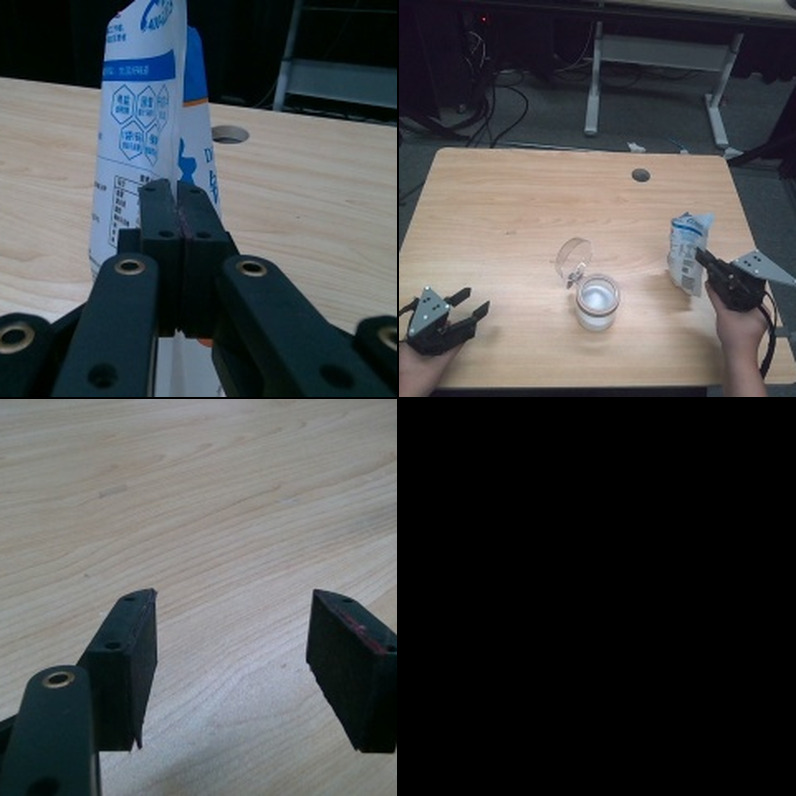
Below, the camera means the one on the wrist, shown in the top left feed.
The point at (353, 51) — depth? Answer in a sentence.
The depth is 1.50 m.

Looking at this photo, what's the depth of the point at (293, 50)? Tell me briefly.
About 1.54 m.

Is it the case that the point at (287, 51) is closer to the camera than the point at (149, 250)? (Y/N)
N

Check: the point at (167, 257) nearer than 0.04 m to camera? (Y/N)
N

